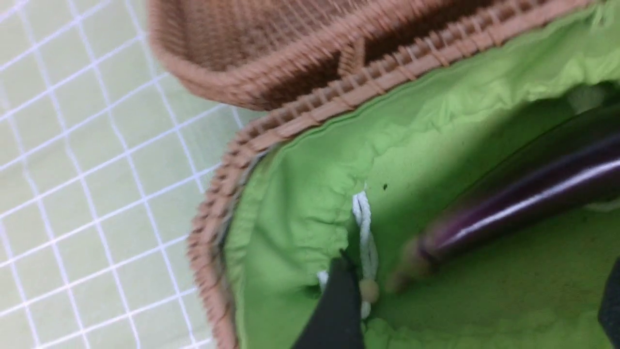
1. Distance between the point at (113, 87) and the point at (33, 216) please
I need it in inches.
About 5.0 in.
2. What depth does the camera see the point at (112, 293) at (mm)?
About 334 mm.
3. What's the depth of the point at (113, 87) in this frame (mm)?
About 341 mm.
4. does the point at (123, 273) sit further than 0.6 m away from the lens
No.
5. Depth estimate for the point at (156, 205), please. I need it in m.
About 0.323 m.
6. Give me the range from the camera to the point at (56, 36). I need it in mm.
About 361 mm.
